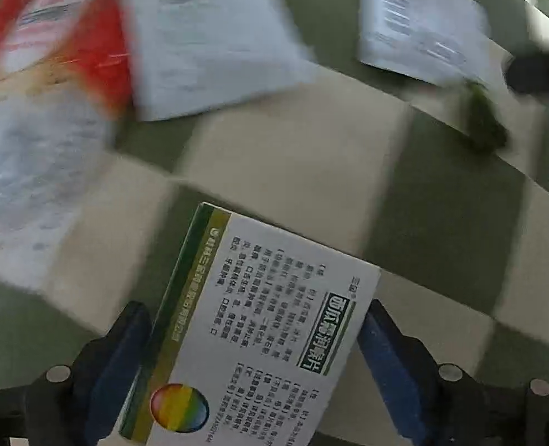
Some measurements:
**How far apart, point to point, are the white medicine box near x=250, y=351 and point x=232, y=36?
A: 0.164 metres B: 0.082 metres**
A

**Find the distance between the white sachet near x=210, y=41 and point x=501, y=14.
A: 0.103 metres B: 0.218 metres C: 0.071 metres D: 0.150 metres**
B

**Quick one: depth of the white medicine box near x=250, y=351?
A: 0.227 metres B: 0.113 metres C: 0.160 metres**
B

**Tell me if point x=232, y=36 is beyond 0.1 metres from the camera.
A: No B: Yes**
B

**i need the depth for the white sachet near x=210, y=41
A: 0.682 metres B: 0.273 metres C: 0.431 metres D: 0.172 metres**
D

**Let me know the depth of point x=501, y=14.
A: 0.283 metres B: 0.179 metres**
B

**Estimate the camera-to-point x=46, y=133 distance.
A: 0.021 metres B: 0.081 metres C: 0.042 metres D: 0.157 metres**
D

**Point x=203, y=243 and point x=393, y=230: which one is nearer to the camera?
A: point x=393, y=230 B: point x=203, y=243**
B

